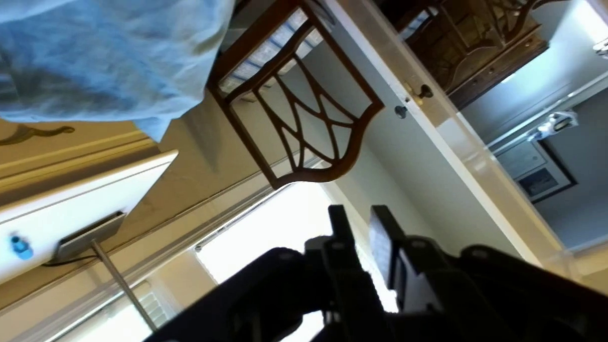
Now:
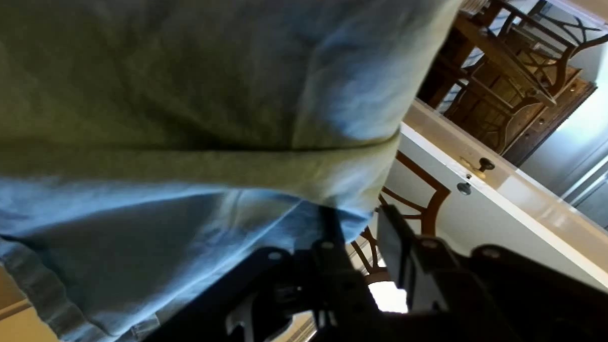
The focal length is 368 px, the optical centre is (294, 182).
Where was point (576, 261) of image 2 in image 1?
[475, 191]
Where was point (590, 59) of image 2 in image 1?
[552, 18]
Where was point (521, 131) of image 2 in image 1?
[471, 76]
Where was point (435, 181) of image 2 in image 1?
[373, 94]
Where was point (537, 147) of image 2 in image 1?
[479, 95]
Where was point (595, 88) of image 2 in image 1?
[547, 47]
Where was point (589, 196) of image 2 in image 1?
[509, 150]
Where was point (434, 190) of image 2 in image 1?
[370, 102]
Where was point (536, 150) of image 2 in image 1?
[478, 98]
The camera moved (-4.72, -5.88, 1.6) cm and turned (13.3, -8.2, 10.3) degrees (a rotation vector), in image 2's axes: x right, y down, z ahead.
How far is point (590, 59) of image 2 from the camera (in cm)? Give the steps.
Match in image 1: (552, 18)
Lens distortion: small
Corrected for the turn = (552, 18) rotated by (-13.3, 8.2, -10.3) degrees = (582, 53)
Shift in x = 582 - 590 = -8 px, too small to triangulate
Estimated depth ≈ 277.5 cm
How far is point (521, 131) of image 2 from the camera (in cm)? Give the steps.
Match in image 1: (471, 76)
Lens distortion: small
Corrected for the turn = (471, 76) rotated by (-13.3, 8.2, -10.3) degrees = (514, 124)
Shift in x = 514 - 521 = -7 px, too small to triangulate
Estimated depth ≈ 310.1 cm
